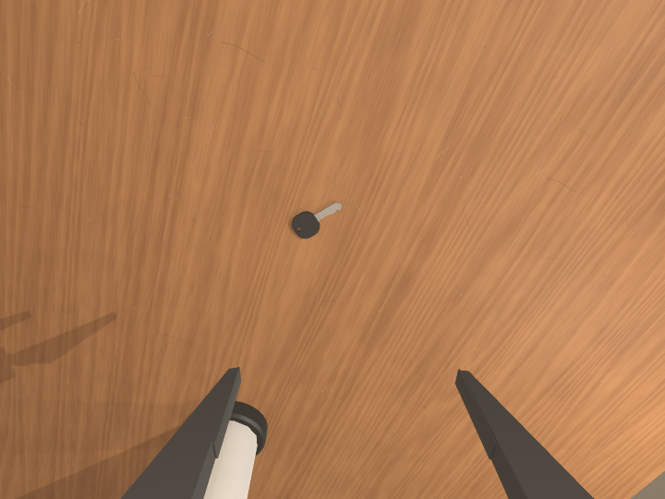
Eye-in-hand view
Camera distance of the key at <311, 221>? 31.1 cm.
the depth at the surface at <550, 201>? 31.0 cm.
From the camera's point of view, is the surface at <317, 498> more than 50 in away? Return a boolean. False
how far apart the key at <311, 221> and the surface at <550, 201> 21.8 cm.
